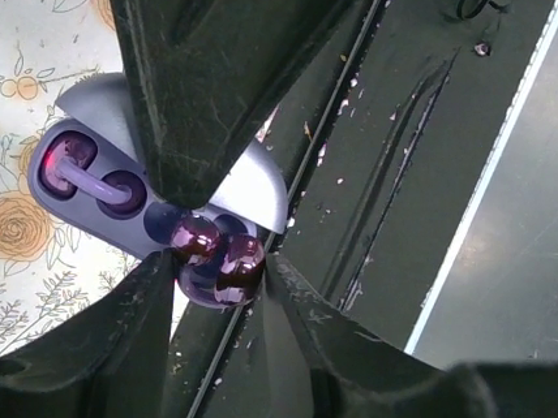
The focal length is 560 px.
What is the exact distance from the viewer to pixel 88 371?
0.071 m

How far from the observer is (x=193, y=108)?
11.3 centimetres

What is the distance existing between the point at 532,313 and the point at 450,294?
7.9 centimetres

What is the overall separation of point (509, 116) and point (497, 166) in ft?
0.119

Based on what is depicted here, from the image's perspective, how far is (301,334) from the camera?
9.2cm

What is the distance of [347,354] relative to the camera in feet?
0.272

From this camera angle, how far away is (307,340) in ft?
0.293

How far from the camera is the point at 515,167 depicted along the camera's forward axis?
0.424 metres

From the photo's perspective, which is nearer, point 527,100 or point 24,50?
point 24,50

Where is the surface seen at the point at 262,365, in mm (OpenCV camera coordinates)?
(-12, 104, 375)

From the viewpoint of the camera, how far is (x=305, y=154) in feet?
1.214

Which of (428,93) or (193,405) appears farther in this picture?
(428,93)

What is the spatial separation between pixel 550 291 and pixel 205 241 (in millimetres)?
392

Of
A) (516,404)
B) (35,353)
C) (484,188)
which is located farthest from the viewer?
(484,188)

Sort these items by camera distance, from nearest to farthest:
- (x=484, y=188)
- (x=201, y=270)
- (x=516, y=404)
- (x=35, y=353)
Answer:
(x=516, y=404), (x=35, y=353), (x=201, y=270), (x=484, y=188)

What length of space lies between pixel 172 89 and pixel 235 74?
1.3cm

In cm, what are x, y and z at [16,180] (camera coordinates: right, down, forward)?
(-15.0, -1.6, 30.5)

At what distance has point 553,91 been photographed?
16.81 inches

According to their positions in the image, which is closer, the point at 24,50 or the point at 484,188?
the point at 24,50

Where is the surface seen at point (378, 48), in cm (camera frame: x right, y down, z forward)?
(6.5, -10.6, 37.5)

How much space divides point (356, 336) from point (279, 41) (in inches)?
2.28

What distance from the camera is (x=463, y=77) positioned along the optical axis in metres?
0.397

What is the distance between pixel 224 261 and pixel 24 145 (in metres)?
0.216
